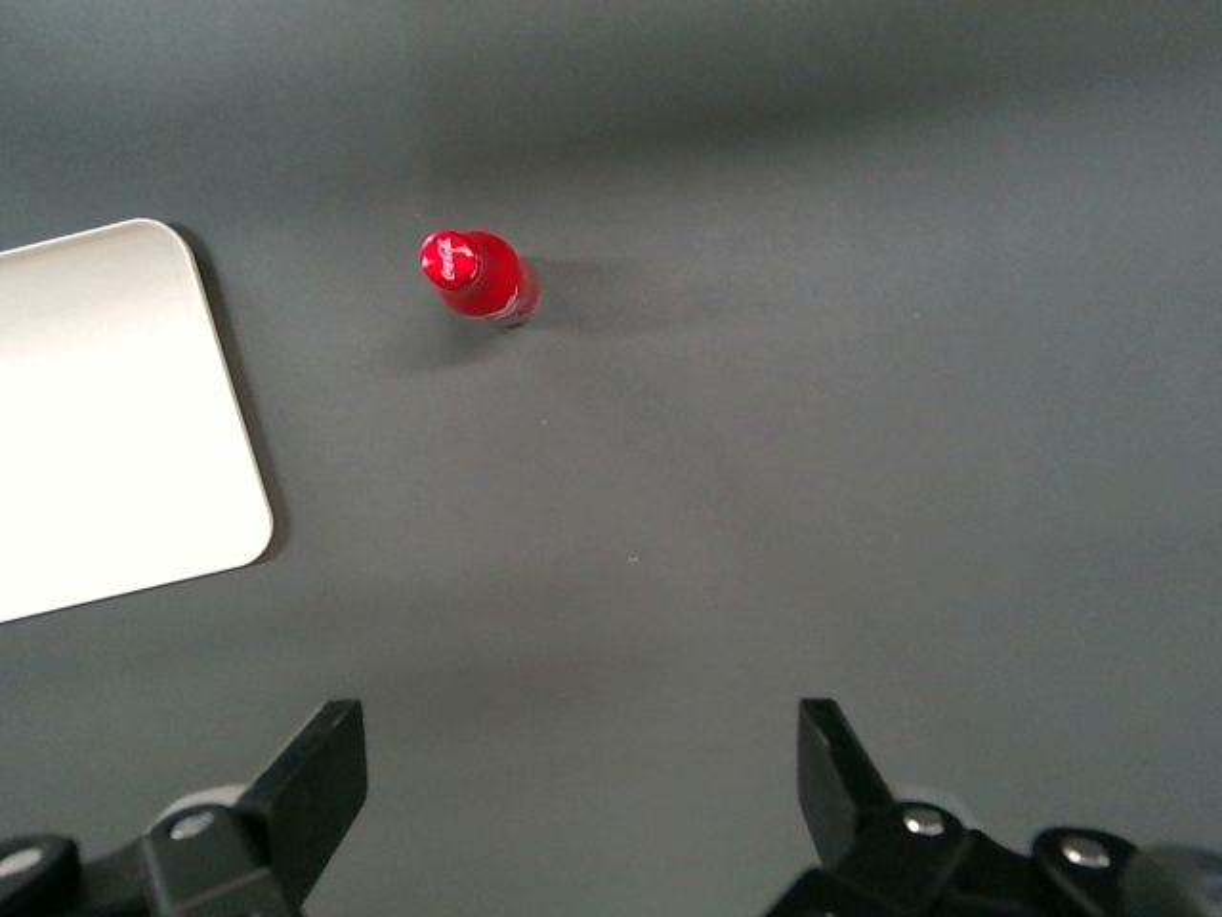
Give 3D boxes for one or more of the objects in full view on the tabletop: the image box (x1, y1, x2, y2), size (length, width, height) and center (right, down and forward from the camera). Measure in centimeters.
1. red bottle: [420, 229, 538, 327]; [4.8, 4.5, 15.8]; [-7.2, -10.7, 46.4] cm

